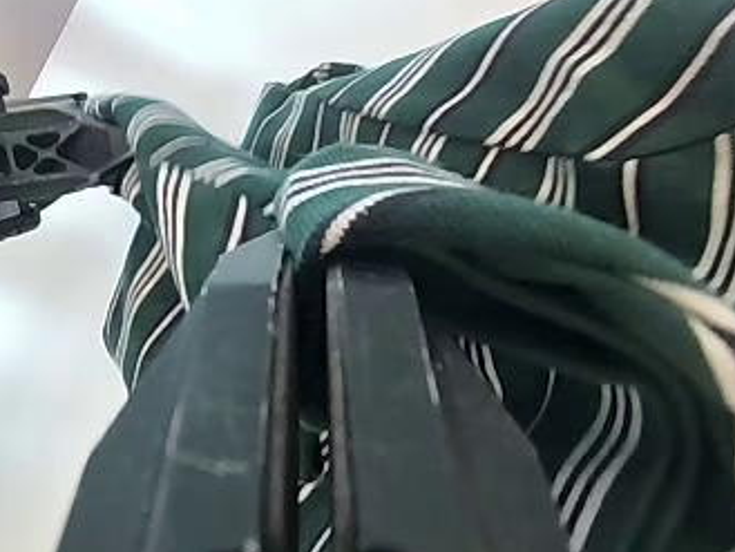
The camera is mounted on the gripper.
**How far from the camera would you say the spot at x=588, y=50 is? (in meters)**
0.175 m.

**Depth reading at the spot at x=360, y=269? (in meters)**
The spot at x=360, y=269 sits about 0.078 m away.

**how far away is the spot at x=490, y=204 from the camera in this shot
(in meters)**
Approximately 0.083 m.

**At what distance from the camera does the spot at x=633, y=211 appear? (in meters)**
0.163 m from the camera.

**How far into the scene is the spot at x=387, y=166, counting from the camera? (in meters)**
The spot at x=387, y=166 sits about 0.098 m away.

**What's the length of the vector from the spot at x=387, y=166 to the spot at x=206, y=327? (in meters)**
Around 0.041 m.

**How far is the spot at x=206, y=327 from me, looking through this camera? (in meters)**
Somewhere near 0.068 m.

